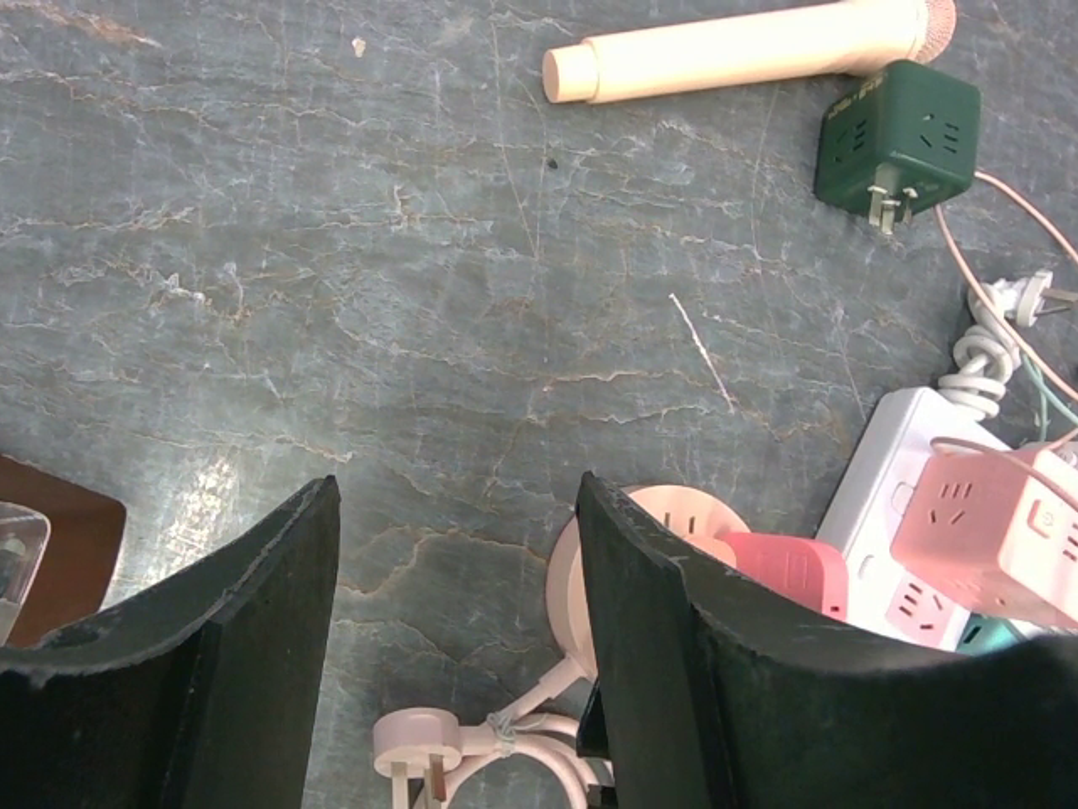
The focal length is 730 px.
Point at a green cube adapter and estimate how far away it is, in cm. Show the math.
Position in the image: (898, 144)
Endpoints: (886, 232), (910, 61)
Apparent size = sqrt((910 - 886)**2 + (232 - 61)**2) = 173 px
Actual size ~ 8.4 cm
Distance = focal length * actual size / apparent size = 730 * 8.4 / 173 = 35.4 cm
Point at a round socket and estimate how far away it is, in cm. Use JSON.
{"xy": [688, 511], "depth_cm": 33.5}
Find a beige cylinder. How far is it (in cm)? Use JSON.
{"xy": [738, 48], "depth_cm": 37.3}
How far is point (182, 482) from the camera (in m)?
0.315
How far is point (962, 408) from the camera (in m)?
0.384
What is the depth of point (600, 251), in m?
0.374
